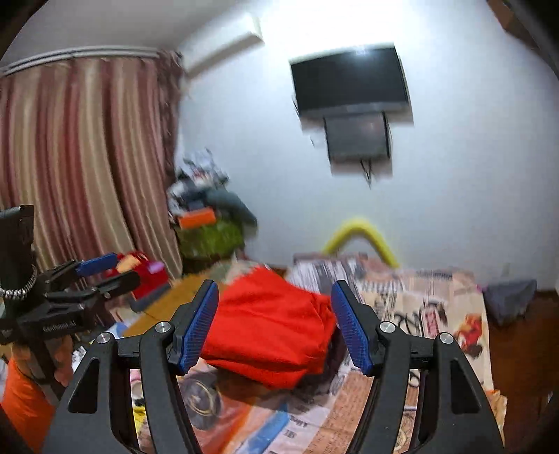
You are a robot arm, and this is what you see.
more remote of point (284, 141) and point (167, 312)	Point (284, 141)
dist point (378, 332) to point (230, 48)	1956 mm
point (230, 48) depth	1245 mm
